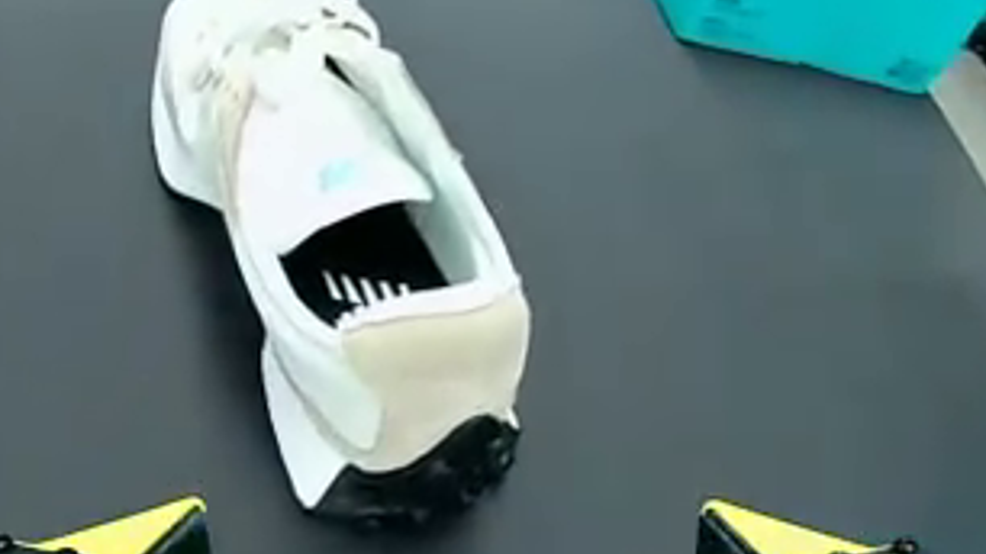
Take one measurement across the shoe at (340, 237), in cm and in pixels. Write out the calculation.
Actual span ≈ 8.0 cm
Opposite edges: (243, 278), (469, 183)
Apparent span = √((469 - 243)² + (278 - 183)²) = 245 px
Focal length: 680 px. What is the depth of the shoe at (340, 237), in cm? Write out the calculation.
Distance = focal length × actual span / apparent span = 680 × 8.0 / 245 = 22.2 cm
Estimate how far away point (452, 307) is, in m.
0.17
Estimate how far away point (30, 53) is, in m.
0.34
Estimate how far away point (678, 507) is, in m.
0.27
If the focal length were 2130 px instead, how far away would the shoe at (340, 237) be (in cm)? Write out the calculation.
Distance = focal length × actual span / apparent span = 2130 × 8.0 / 245 = 69.6 cm
